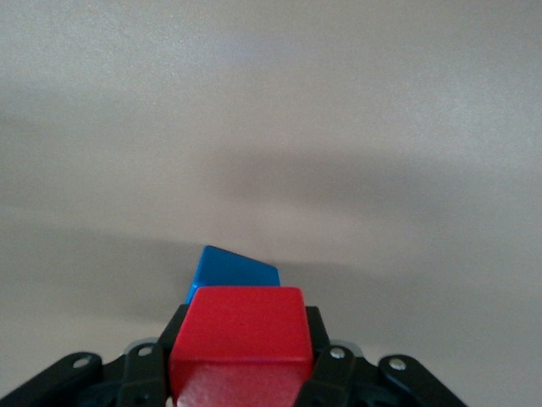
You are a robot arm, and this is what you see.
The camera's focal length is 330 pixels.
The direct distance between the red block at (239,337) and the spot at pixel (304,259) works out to 0.10 metres.
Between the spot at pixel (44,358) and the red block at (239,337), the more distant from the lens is the spot at pixel (44,358).
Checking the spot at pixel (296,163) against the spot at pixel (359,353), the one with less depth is the spot at pixel (359,353).
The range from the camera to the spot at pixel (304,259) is 0.21 metres.
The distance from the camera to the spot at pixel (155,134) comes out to 0.19 metres.
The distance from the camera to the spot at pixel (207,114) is 0.19 metres.
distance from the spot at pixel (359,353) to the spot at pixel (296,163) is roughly 0.11 metres
